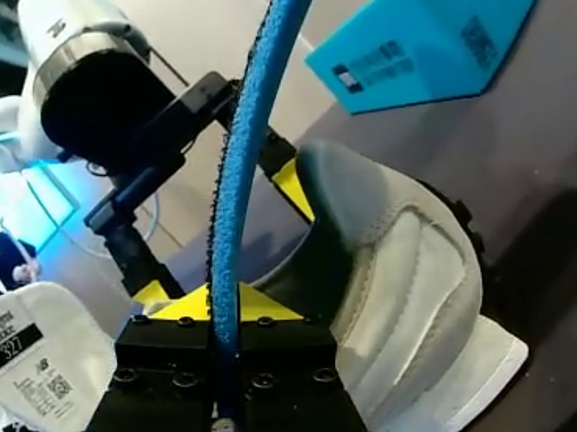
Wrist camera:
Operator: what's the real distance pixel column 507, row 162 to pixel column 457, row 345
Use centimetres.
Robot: 16.0
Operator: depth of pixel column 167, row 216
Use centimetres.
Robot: 184.2
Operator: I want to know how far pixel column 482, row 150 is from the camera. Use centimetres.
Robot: 23.1
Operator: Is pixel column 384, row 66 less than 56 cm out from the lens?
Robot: yep
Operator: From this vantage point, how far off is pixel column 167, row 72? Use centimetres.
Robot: 136.5
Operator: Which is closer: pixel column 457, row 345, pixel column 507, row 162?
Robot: pixel column 457, row 345
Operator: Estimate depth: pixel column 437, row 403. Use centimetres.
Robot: 9.9
